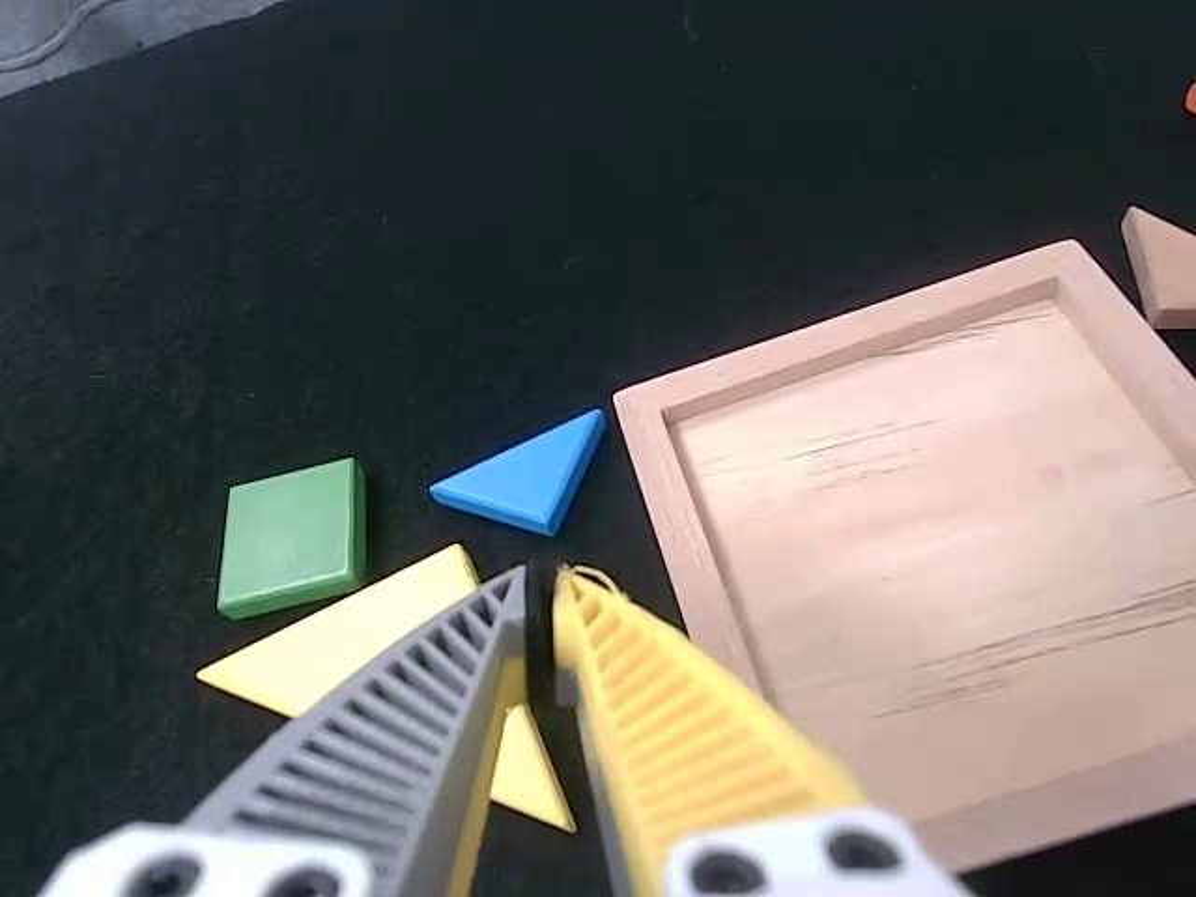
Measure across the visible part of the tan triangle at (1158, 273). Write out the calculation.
Physical size ≈ 2.6 cm
Opposite edges: (1158, 219), (1158, 329)
Size in the image = 329 − 219 = 110 px
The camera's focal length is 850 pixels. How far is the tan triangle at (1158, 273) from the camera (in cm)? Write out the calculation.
Depth = focal length × physical size / size in the image = 850 × 2.6 / 110 = 20.1 cm
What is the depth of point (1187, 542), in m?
0.166
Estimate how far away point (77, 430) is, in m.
0.250
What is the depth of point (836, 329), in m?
0.207
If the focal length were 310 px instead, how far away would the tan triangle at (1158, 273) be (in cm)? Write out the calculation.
Depth = focal length × physical size / size in the image = 310 × 2.6 / 110 = 7.3 cm
